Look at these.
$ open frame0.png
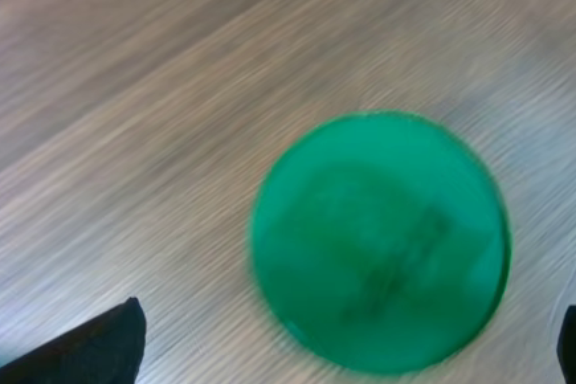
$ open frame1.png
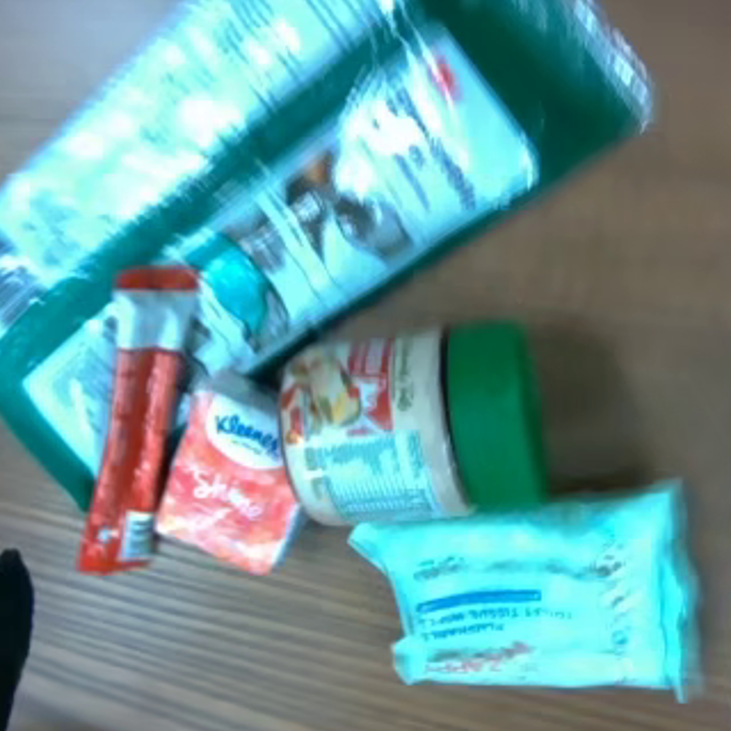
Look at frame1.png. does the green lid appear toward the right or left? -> right
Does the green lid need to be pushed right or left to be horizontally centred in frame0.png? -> left
